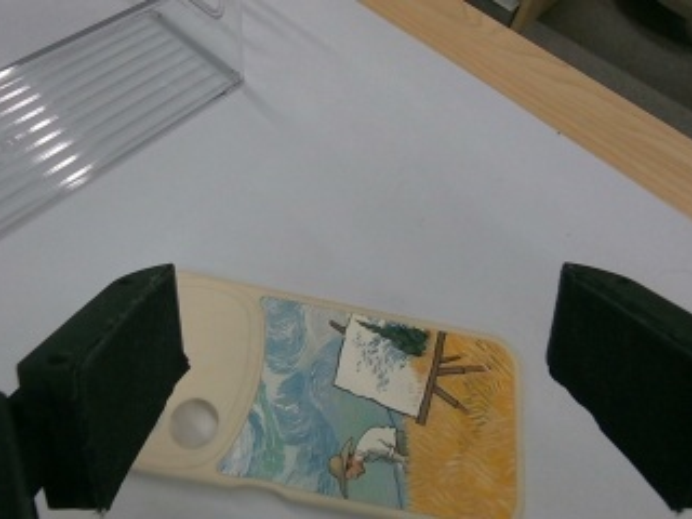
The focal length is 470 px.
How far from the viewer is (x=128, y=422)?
74 millimetres

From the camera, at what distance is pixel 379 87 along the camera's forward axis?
0.958ft

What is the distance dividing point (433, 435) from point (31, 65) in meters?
0.291

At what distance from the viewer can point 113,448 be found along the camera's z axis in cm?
7.0

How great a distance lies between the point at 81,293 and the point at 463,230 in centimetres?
18.8

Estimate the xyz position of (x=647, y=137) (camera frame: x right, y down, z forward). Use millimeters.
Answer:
(209, -85, 334)

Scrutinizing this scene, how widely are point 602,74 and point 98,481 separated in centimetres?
159.1

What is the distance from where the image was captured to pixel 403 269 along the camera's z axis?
23.3cm

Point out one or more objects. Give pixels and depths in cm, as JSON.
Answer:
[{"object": "phone case", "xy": [344, 407], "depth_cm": 18.3}]

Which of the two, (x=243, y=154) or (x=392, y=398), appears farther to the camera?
(x=243, y=154)

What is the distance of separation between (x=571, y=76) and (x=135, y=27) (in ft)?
1.004

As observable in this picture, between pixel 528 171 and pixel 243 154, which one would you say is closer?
pixel 243 154

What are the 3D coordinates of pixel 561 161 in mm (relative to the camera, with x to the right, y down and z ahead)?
(126, -58, 281)

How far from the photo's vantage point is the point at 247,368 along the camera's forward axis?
186 mm

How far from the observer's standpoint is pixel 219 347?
0.189 m

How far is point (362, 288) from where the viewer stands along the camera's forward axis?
0.225m

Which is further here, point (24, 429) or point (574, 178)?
point (574, 178)

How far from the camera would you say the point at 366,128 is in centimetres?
27.4
